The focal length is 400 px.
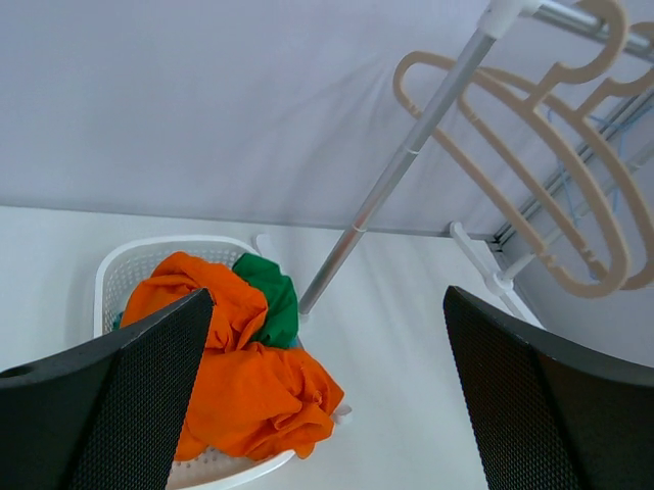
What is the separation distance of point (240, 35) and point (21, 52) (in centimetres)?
27.2

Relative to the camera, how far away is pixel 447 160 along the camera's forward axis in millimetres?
825

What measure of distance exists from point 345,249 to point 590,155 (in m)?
0.696

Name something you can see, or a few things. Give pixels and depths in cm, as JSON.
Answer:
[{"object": "orange t-shirt", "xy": [234, 378], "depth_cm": 45.4}]

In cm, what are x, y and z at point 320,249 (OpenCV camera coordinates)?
(-2.1, 0.3, 82.5)

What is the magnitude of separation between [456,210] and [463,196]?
48 millimetres

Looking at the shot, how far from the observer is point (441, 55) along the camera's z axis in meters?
0.633

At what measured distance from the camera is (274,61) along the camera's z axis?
0.575m

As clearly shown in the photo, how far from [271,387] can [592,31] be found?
499 millimetres

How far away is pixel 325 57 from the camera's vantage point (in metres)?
0.589

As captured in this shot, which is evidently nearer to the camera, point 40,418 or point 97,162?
point 40,418

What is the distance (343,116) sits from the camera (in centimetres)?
67.9

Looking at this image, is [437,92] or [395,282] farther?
[395,282]

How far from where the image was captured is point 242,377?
0.456 metres

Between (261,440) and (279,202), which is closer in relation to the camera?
(261,440)

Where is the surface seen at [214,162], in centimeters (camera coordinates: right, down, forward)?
(-20.1, -14.8, 68.9)

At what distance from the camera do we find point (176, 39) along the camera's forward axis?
0.522m

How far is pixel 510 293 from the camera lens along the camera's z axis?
0.909m
